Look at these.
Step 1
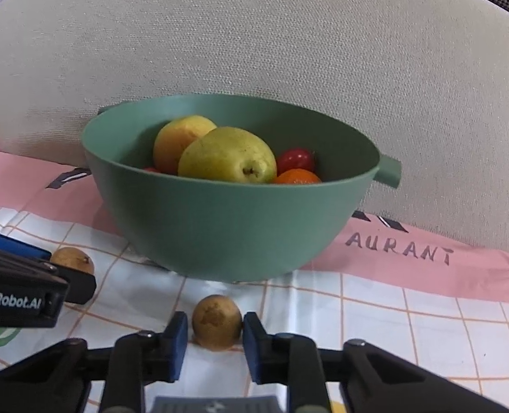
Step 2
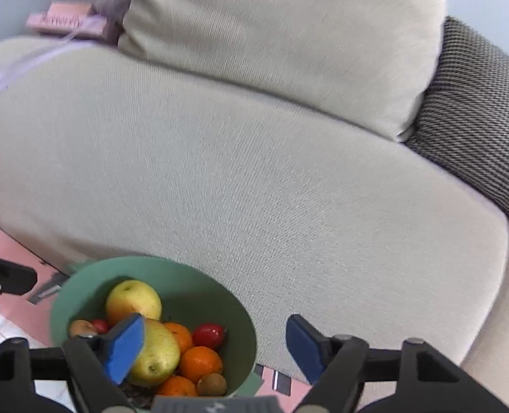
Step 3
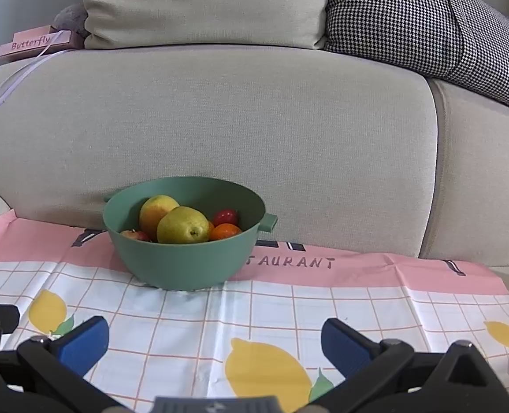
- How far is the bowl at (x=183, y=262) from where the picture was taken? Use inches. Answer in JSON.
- {"estimate_in": 12.4}
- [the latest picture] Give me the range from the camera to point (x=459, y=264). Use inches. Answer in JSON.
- {"estimate_in": 18.1}
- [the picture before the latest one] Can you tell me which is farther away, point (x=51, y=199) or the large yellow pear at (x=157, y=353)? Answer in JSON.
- {"estimate": "point (x=51, y=199)"}
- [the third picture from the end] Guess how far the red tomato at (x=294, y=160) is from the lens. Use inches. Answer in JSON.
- {"estimate_in": 10.6}
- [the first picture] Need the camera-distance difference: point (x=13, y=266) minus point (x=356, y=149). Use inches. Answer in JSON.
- {"estimate_in": -5.9}
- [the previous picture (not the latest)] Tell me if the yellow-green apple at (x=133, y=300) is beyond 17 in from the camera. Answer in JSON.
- {"estimate": false}
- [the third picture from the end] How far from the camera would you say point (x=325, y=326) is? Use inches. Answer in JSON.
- {"estimate_in": 6.8}
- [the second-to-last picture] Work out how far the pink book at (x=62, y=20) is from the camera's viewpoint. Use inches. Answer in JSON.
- {"estimate_in": 16.4}
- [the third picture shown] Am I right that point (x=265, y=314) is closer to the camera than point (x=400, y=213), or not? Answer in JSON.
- {"estimate": true}
